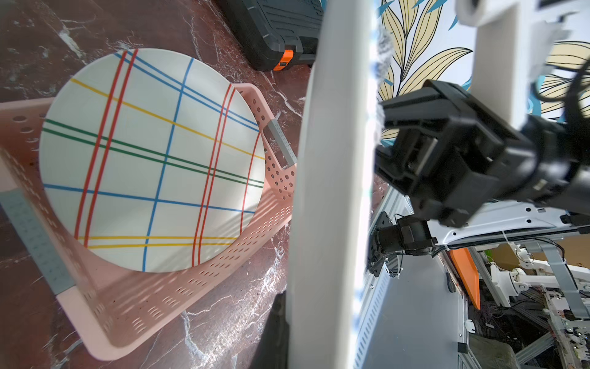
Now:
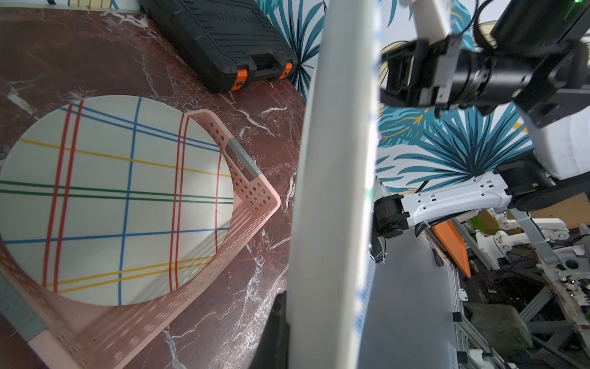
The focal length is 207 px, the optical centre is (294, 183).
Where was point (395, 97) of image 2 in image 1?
moved
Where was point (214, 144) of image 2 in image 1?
[254, 123]
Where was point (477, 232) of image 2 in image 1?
[493, 264]
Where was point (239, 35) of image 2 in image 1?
[290, 13]
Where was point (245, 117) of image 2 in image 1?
[282, 100]
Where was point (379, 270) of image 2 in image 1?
[393, 285]
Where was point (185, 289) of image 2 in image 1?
[206, 267]
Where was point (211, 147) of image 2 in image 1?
[251, 125]
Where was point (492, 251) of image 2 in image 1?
[505, 288]
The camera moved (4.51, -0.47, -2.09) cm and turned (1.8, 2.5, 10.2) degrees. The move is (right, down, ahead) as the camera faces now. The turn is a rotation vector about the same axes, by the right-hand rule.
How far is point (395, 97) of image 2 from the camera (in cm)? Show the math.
Match in image 1: it moved, so can't triangulate
Depth by eye ~ 24.5 cm
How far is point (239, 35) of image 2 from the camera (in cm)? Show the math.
Match in image 1: (290, 13)
Lens distortion: small, but non-square pixels can throw off triangulation
Depth by eye ~ 54.7 cm
